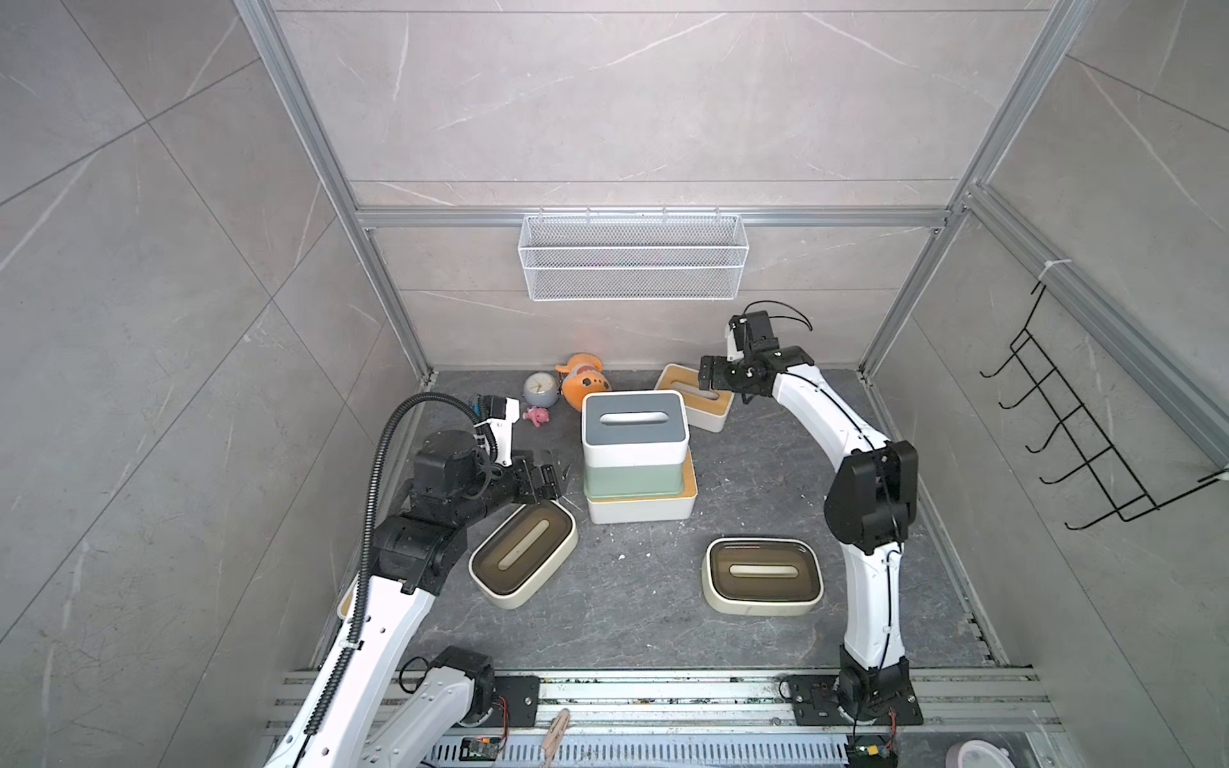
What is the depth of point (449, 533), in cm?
49.4
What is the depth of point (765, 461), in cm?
104.9
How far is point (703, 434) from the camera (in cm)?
109.7
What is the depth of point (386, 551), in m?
0.468
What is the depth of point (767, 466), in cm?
104.3
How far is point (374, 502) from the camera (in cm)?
46.0
